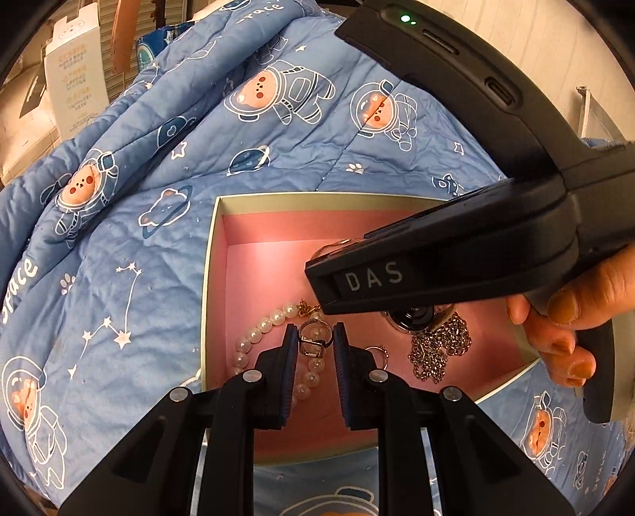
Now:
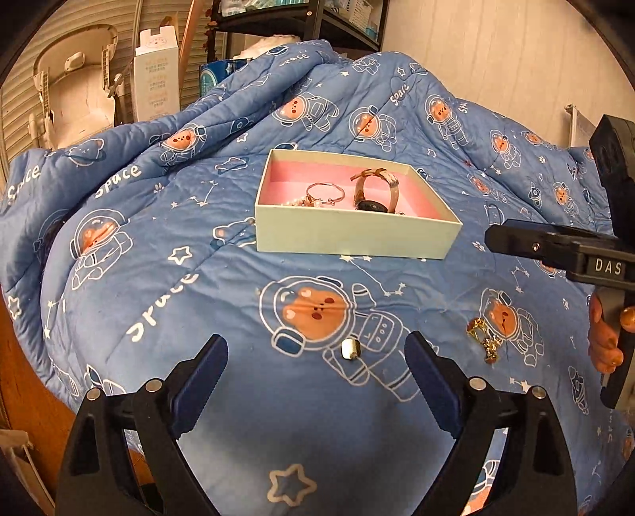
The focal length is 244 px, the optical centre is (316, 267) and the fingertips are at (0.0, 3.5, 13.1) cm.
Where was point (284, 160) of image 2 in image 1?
[244, 213]
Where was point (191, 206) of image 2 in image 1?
[108, 346]
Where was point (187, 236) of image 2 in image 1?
[121, 422]
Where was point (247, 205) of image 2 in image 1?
[193, 330]
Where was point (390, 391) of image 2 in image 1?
out of view
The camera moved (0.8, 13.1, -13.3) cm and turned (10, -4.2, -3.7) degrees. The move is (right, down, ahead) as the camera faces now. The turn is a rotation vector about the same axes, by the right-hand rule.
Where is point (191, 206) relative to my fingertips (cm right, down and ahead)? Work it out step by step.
Match in image 1: (108, 346)
Lens distortion: too large to triangulate
Estimated depth ~ 24.4 cm
Right of the camera ~ -14.2 cm
Down from the camera ~ -6.9 cm
Offset = (right, down, depth) - fingertips = (-14.2, -6.9, 24.4) - (0.0, 3.5, 13.1) = (-14.2, -10.4, 11.3) cm
Is that point where the fingertips would close? no
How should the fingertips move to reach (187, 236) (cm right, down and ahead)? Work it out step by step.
Match in image 1: (121, 422)
Lens distortion: too large to triangulate
Estimated depth ~ 21.0 cm
Right of the camera ~ -12.4 cm
Down from the camera ~ -2.9 cm
Offset = (right, down, depth) - fingertips = (-12.4, -2.9, 21.0) - (0.0, 3.5, 13.1) = (-12.4, -6.4, 7.9) cm
Is that point where the fingertips would close? no
